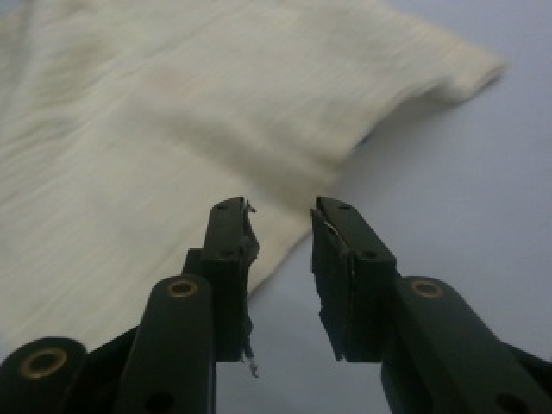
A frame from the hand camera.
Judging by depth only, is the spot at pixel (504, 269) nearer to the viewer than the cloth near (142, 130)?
yes
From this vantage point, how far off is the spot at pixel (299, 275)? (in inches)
approx. 6.1 in
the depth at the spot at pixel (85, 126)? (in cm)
approx. 19.9 cm
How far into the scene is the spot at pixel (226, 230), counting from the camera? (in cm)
approx. 8.7 cm
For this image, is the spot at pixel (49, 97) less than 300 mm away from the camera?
yes
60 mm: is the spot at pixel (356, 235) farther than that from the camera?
yes
